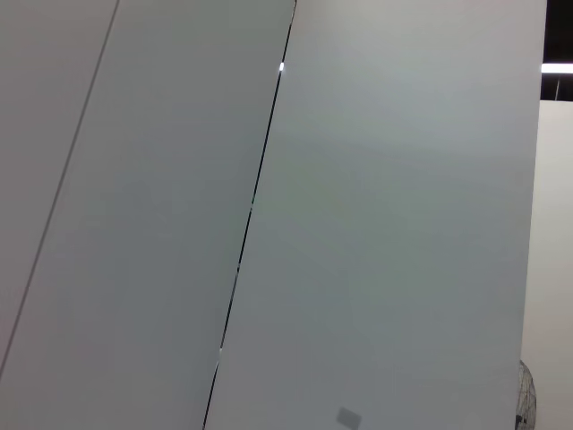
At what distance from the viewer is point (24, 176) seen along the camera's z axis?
1.419 ft

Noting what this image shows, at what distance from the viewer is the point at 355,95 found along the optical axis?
0.835 meters

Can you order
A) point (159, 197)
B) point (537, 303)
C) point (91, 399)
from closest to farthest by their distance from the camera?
point (91, 399) → point (159, 197) → point (537, 303)

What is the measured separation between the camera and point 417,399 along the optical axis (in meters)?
0.697

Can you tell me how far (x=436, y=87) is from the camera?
31.82 inches

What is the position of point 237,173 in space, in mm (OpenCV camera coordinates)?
(-60, -62, 768)

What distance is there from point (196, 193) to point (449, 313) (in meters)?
0.363

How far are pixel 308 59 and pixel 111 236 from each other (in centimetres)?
48.2

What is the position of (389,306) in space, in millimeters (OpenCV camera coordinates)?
(146, 121, 738)

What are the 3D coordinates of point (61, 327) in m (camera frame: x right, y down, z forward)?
(-0.193, 0.097, 0.484)

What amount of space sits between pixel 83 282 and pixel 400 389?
1.386ft

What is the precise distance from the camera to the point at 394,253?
75.6 cm

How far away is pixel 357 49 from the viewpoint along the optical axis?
855mm

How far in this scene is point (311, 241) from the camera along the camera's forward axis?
0.788 metres

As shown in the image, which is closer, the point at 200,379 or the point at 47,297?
the point at 47,297

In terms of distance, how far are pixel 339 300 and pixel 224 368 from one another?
0.188 m

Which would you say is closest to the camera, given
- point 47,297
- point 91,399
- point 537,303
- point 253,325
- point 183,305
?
point 47,297

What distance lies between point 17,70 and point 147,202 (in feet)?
0.646

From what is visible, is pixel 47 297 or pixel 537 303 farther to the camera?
pixel 537 303

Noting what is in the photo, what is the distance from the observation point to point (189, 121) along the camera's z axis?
0.637 m

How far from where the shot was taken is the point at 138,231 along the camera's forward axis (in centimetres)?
56.9

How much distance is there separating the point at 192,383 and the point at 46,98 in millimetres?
419

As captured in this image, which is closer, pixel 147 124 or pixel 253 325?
pixel 147 124
